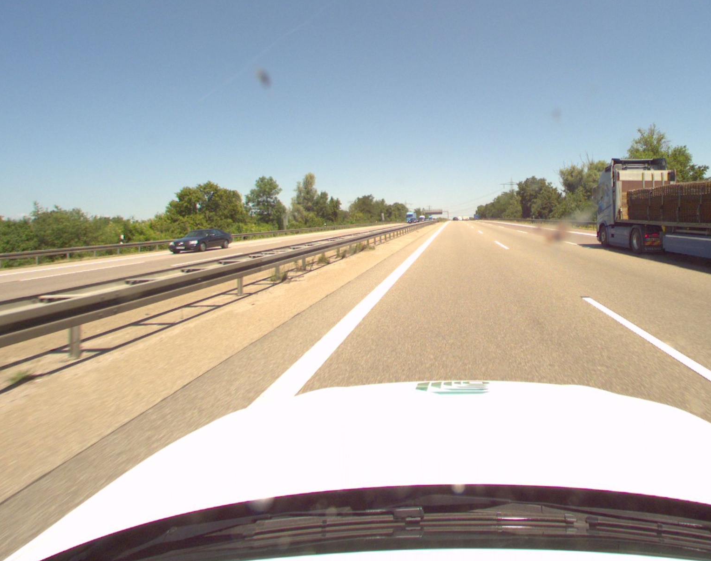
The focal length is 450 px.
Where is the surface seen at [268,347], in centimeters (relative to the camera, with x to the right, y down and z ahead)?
(-94, 73, 575)

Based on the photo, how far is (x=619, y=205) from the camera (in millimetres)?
16727

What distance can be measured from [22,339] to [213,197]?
172ft

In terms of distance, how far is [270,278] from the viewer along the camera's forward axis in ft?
40.2

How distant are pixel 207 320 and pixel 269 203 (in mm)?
69269

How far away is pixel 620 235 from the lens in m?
17.0

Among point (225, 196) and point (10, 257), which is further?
point (225, 196)

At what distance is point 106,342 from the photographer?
6.77 metres

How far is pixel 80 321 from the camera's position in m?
5.68

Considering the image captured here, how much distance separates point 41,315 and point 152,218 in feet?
153

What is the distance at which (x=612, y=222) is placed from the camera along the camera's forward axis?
17400mm

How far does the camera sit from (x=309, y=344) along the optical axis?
5721 mm

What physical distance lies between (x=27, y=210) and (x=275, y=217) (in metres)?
44.2

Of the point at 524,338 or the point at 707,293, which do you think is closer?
the point at 524,338

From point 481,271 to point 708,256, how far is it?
6206 mm

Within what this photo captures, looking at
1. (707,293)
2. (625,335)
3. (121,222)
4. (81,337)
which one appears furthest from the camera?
(121,222)

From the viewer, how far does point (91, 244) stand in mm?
35112

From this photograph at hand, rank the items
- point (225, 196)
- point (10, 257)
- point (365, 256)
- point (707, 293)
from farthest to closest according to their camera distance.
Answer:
1. point (225, 196)
2. point (10, 257)
3. point (365, 256)
4. point (707, 293)

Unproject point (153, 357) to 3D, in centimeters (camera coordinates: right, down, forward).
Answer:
(-214, 79, 573)

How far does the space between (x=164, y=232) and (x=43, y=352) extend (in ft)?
142

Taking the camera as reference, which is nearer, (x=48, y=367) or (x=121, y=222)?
(x=48, y=367)

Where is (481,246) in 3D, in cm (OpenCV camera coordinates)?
(607, -156, 2093)

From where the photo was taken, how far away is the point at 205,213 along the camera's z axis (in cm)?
5432
